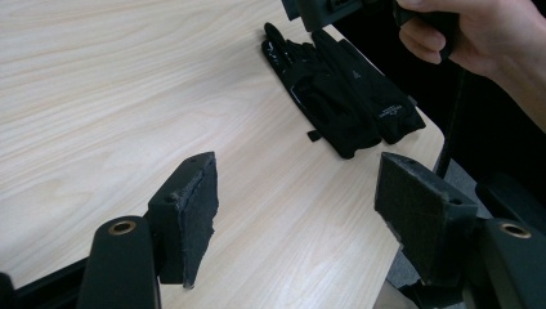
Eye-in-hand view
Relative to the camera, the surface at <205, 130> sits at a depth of 276 millimeters.
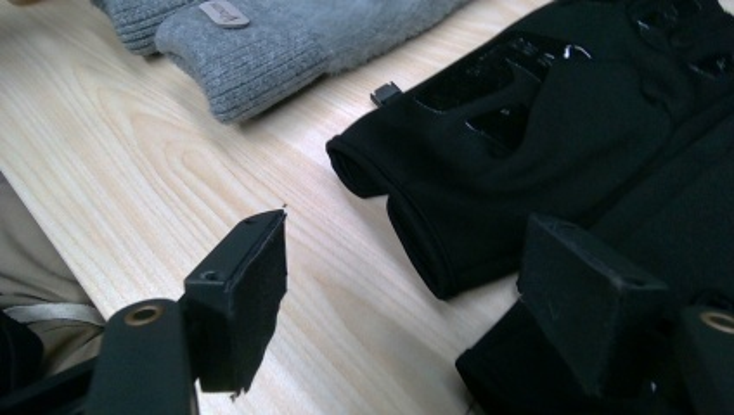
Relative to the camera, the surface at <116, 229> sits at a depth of 173 millimeters.
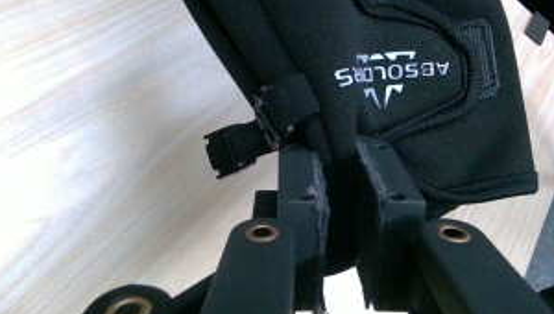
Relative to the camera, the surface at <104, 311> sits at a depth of 56 millimeters.
